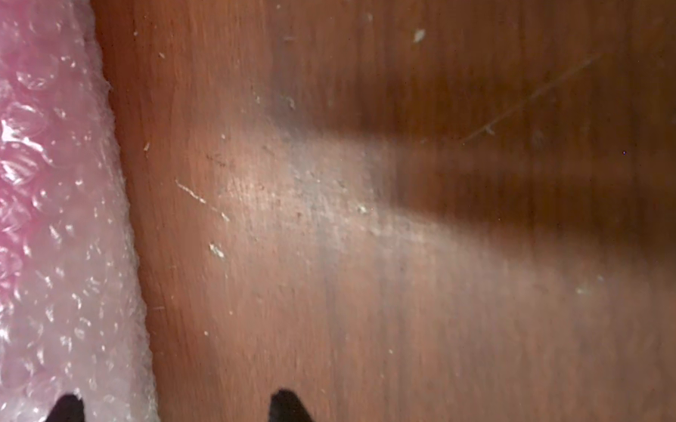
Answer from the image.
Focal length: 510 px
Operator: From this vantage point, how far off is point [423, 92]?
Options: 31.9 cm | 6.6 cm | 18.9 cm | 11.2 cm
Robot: 11.2 cm
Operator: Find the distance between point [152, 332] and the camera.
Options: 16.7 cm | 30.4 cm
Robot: 16.7 cm
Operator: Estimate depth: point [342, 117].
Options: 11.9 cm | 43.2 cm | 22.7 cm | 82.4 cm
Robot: 11.9 cm
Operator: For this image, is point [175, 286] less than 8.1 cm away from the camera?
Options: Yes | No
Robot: No
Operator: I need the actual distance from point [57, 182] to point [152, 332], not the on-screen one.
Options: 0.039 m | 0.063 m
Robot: 0.063 m
